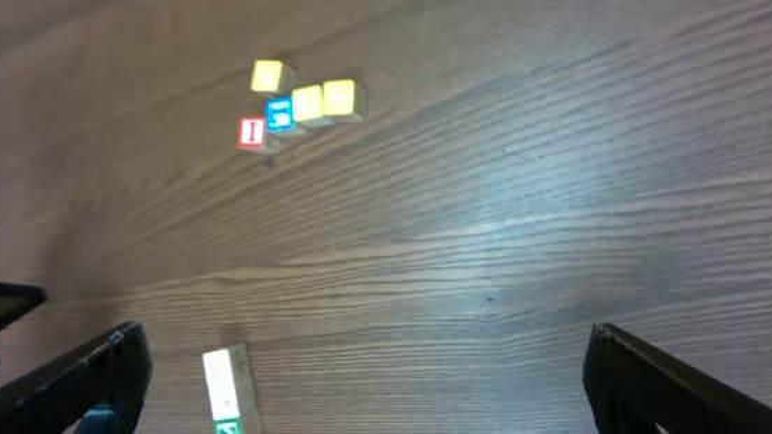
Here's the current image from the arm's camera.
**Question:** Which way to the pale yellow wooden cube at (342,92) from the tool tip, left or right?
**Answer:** Left

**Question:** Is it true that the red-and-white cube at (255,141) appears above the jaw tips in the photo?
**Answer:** Yes

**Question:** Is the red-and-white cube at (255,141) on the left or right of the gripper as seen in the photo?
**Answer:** Left

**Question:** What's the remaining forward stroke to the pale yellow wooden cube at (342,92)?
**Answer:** 0.328 metres

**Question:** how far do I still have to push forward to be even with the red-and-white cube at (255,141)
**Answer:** 0.339 metres

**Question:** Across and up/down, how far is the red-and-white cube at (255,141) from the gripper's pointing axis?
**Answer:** 0.108 metres left, 0.073 metres down

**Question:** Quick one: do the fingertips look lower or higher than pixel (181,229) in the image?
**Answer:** Lower

